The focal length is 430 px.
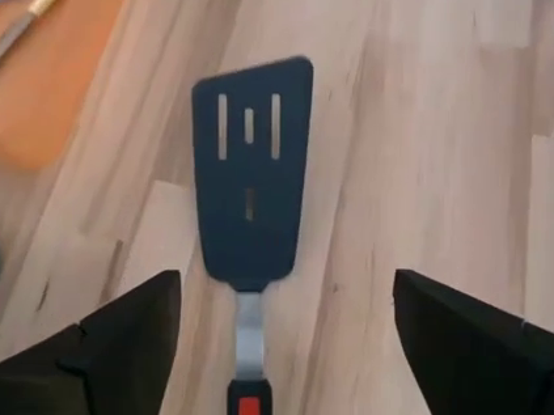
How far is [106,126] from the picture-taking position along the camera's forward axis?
31.8 cm

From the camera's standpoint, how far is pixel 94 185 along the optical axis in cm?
30.3

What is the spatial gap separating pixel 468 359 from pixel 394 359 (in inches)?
8.64

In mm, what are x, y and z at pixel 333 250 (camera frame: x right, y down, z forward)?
(39, 30, 300)

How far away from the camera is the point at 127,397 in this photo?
70 mm

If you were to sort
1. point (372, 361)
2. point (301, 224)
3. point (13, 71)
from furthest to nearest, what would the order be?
1. point (13, 71)
2. point (301, 224)
3. point (372, 361)

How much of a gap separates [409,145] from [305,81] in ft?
0.320

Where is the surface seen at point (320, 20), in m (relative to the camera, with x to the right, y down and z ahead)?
(0.036, -0.157, 0.362)

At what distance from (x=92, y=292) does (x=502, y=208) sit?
11.71 inches

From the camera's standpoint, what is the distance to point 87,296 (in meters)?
0.277

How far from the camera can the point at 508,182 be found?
0.326m

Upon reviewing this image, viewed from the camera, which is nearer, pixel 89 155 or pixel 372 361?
pixel 372 361

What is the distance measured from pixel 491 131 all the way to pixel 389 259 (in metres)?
0.135

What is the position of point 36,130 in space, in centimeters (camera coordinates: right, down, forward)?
(-17.2, -5.5, 29.2)

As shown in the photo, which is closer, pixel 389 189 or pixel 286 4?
pixel 389 189

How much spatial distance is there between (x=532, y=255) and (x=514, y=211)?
34mm

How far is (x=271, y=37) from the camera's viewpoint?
0.354m

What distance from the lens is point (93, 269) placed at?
28.3 centimetres

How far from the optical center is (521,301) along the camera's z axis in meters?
0.297

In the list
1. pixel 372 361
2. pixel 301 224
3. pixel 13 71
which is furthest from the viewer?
pixel 13 71

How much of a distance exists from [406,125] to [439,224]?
0.081 metres

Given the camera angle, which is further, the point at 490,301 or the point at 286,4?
the point at 286,4

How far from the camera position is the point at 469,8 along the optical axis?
37.7 cm
